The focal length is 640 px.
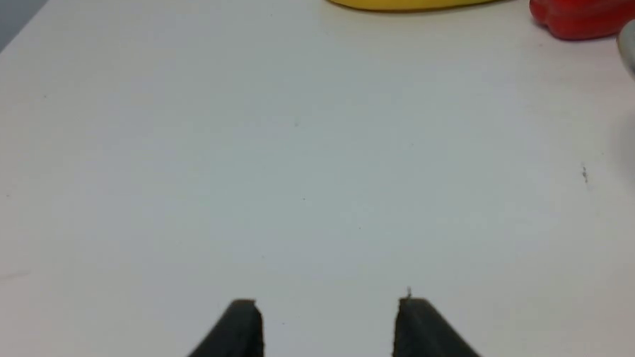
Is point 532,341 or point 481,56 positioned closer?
point 532,341

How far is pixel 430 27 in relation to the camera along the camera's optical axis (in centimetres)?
47.1

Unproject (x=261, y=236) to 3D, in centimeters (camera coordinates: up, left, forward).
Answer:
(-2.9, 2.8, 31.2)

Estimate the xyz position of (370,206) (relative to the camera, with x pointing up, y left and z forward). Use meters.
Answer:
(-0.015, -0.027, 0.328)

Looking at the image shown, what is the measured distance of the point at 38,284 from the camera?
291mm

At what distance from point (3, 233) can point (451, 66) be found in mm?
289

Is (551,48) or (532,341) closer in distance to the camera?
(532,341)

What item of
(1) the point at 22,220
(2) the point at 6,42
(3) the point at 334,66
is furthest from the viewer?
(2) the point at 6,42

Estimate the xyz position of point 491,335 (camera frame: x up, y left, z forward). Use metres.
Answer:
(-0.066, -0.073, 0.269)

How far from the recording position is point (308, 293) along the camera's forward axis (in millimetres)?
286

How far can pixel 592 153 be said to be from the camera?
359 mm

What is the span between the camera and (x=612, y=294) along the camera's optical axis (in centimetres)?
28.5

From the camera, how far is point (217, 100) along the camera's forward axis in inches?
15.85

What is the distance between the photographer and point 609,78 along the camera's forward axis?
1.366ft

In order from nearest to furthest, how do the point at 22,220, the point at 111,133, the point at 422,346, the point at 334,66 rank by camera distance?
1. the point at 422,346
2. the point at 22,220
3. the point at 111,133
4. the point at 334,66

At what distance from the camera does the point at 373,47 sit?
45.1cm

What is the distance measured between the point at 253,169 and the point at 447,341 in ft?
0.859

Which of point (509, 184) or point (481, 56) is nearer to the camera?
point (509, 184)

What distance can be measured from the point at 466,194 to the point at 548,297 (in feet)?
0.234

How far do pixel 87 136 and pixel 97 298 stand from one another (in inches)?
4.92

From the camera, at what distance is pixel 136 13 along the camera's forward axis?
49.3 cm

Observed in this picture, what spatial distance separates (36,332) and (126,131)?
0.469 ft

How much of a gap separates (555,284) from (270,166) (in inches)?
6.20
